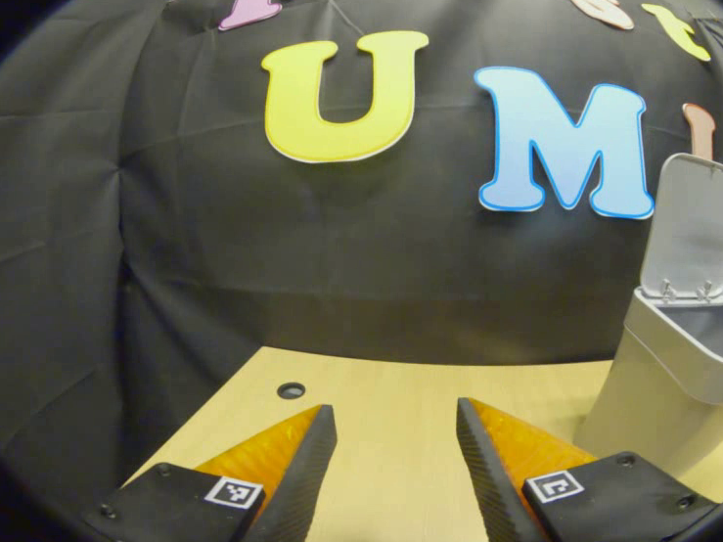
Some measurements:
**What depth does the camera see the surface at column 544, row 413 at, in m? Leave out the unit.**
0.435

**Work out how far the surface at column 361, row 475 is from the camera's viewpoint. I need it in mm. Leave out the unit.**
354

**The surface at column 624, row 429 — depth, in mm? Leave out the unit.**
223

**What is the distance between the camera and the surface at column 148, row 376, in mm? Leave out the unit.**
837

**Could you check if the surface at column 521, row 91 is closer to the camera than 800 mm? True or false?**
true

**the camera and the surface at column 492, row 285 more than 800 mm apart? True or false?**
false

